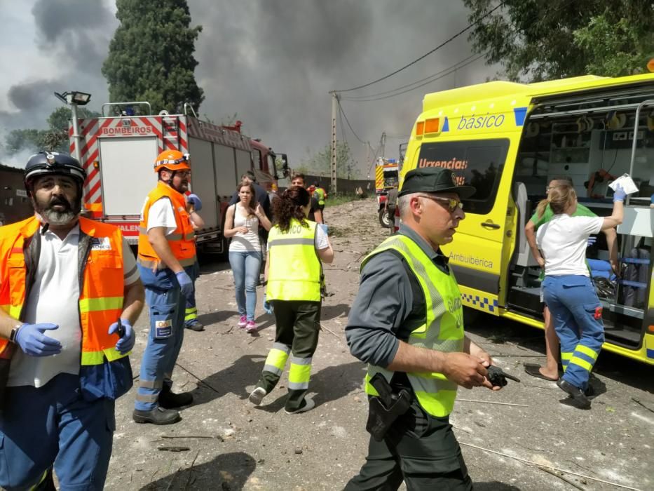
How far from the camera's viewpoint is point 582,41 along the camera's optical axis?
8.55m

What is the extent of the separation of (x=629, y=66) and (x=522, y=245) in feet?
15.8

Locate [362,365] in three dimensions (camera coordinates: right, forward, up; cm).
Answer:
(37, 485, -123)

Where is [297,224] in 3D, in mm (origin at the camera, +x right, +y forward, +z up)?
(-251, 3996, 182)

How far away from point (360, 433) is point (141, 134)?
24.1ft

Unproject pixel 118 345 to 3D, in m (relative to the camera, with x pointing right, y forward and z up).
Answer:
(-0.90, 2.04, -0.43)

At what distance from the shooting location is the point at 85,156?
889cm

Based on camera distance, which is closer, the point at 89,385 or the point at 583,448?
the point at 89,385

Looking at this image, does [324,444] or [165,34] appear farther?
[165,34]

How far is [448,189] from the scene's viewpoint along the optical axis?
1925mm

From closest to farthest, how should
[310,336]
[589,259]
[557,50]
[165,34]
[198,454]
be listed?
1. [198,454]
2. [310,336]
3. [589,259]
4. [557,50]
5. [165,34]

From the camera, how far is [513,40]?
12445mm

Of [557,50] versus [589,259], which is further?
[557,50]

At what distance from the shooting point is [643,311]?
4277 mm

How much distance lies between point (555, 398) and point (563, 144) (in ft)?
14.8

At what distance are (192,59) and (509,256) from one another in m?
37.8

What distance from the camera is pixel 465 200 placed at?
17.8ft

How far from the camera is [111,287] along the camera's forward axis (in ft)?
6.92

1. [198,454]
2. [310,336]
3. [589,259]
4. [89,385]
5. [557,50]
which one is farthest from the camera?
[557,50]

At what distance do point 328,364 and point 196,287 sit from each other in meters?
4.19

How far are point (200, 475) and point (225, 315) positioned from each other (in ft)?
12.4

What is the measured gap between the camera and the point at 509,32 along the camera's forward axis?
1234 cm

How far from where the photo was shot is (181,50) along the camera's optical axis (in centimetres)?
3719
